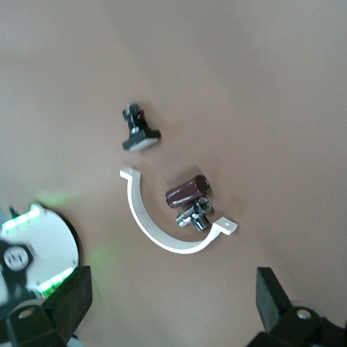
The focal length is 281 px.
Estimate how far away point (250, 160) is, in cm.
35.0
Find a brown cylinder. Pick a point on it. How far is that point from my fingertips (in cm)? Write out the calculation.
Where the fingertips would meet: at (174, 282), depth: about 16.4 cm
Brown cylinder: at (188, 192), depth: about 38.0 cm
Forward = object depth - fingertip depth = 38.0 - 16.4 = 21.6 cm
Right of the fingertips: about 0.6 cm
Down from the fingertips: about -4.1 cm
Total distance = sqrt(forward^2 + right^2 + down^2) = sqrt(21.6^2 + 0.6^2 + (-4.1)^2) = 22.0 cm
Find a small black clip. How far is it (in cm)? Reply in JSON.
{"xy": [139, 134], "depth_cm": 39.2}
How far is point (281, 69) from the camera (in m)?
0.30
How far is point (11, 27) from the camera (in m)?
0.51
